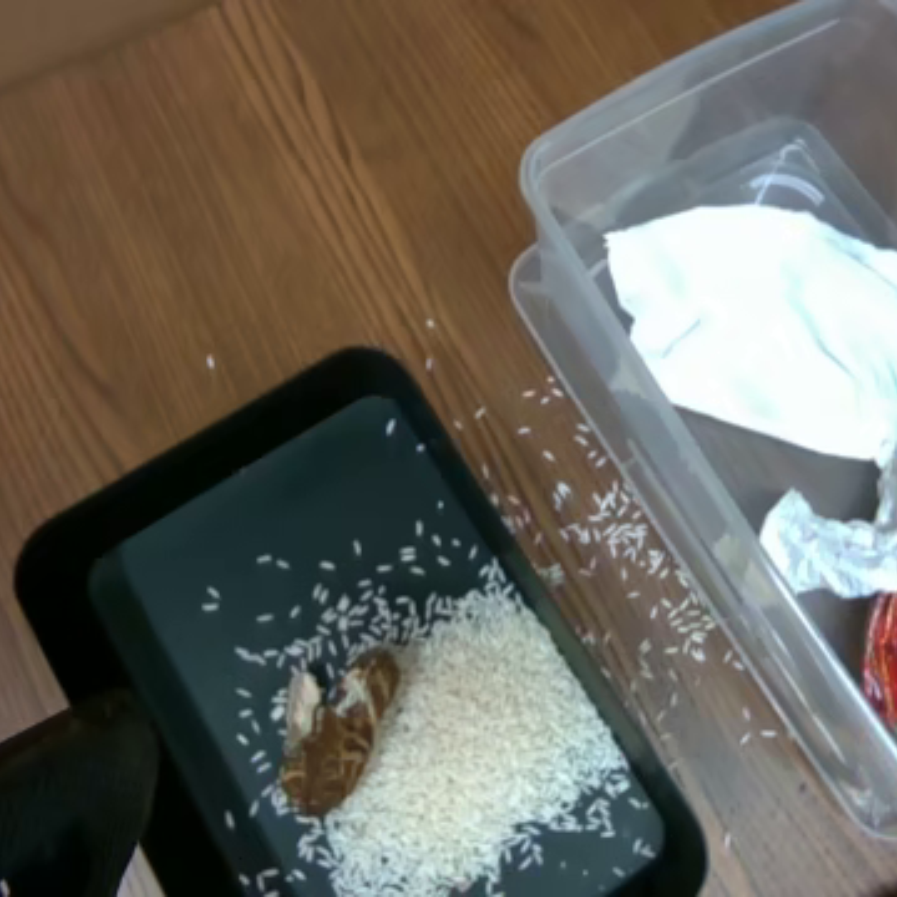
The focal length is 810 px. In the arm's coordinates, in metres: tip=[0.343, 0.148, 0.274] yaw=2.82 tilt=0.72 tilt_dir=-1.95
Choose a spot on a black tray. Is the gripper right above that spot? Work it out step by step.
Black tray: pixel (232, 512)
Going straight down, the gripper lands at: (505, 686)
Offset right in the picture ≈ -0.130 m
Offset up in the picture ≈ 0.077 m
Picture right, in the arm's axes = (cos(yaw), sin(yaw)) = (cos(2.82), sin(2.82)) = (-0.949, 0.316)
Picture up, in the arm's axes = (-sin(yaw), cos(yaw)) = (-0.316, -0.949)
Move = offset right × picture right + offset up × picture up = -0.130 × (-0.949, 0.316) + 0.077 × (-0.316, -0.949) = (0.099, -0.114) m
Goal = tip + move = (0.343, 0.148) + (0.099, -0.114) = (0.442, 0.034) m
Length of the move = √(0.099² + (-0.114)²) = 0.151 m
Lined up (within 0.02 m)? 0.151 ≥ 0.02, so no
